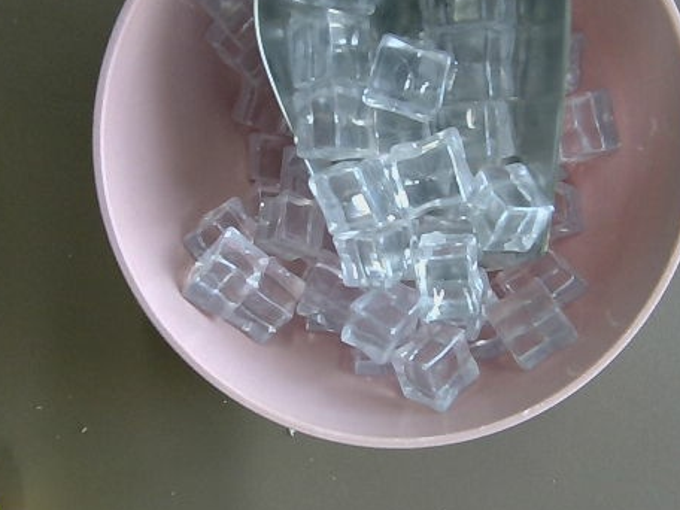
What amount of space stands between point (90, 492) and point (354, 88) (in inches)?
9.27

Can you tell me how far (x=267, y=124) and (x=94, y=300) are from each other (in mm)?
120

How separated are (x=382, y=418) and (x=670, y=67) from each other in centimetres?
15.7

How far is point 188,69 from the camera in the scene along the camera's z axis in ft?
0.876

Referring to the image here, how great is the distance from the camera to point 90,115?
1.046 feet

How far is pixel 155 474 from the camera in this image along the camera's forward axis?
33.4cm

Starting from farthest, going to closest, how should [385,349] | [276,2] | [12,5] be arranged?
[12,5]
[385,349]
[276,2]

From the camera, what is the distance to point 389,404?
259mm

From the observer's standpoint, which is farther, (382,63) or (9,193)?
(9,193)

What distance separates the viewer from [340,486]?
1.103 ft

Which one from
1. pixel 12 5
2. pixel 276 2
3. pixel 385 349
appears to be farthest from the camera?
pixel 12 5

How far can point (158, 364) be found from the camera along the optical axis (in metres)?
0.329

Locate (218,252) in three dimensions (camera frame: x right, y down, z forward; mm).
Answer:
(-44, -1, 252)

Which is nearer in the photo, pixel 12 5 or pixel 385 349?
pixel 385 349

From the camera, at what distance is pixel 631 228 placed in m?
0.256

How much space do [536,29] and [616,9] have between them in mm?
39

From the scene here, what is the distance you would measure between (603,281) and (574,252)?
2.4cm

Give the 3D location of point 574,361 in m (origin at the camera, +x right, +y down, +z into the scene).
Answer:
(0.082, 0.037, 0.241)

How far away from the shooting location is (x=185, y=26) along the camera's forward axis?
25.3 centimetres

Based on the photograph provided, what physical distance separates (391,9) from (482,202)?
0.072 m

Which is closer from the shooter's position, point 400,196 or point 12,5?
point 400,196

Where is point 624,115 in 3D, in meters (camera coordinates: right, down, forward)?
(0.108, -0.053, 0.262)

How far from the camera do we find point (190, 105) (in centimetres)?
27.5
